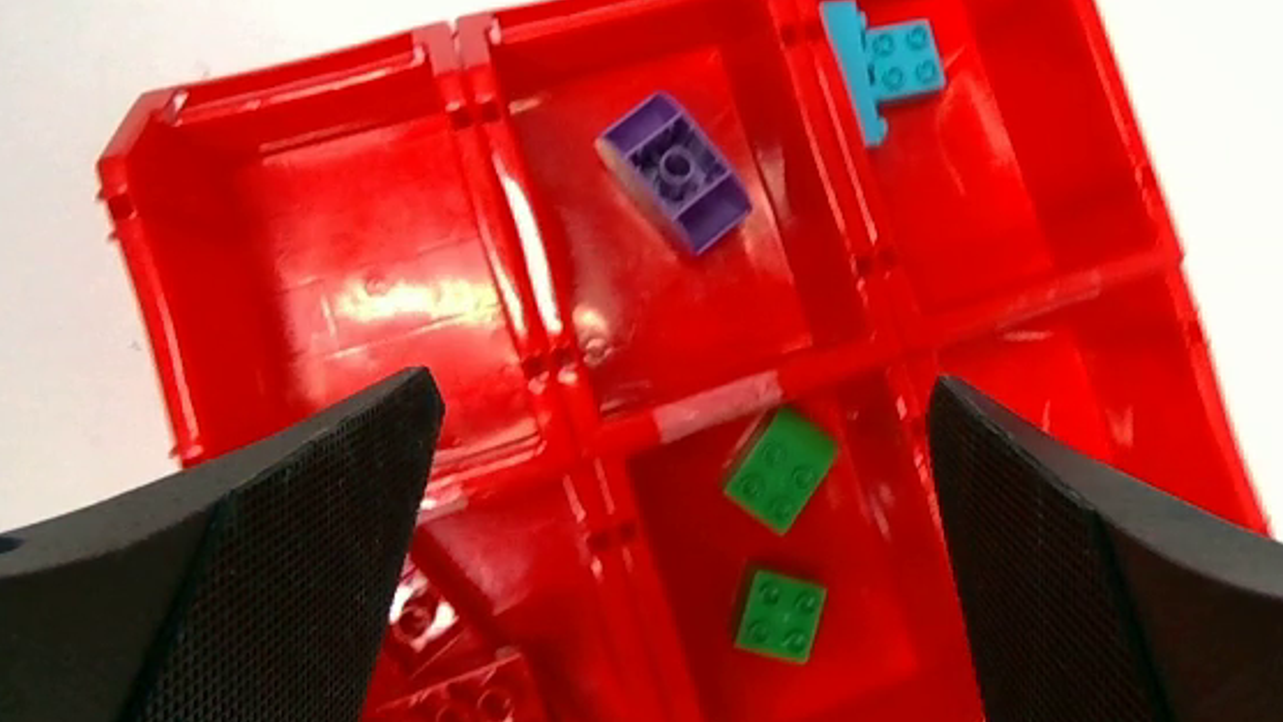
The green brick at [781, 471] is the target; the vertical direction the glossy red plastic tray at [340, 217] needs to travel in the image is down.
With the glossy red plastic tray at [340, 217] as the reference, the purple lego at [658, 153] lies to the right in the picture.
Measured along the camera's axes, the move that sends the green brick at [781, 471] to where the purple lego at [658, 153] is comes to 0.050 metres left, 0.130 metres up and 0.011 metres back.
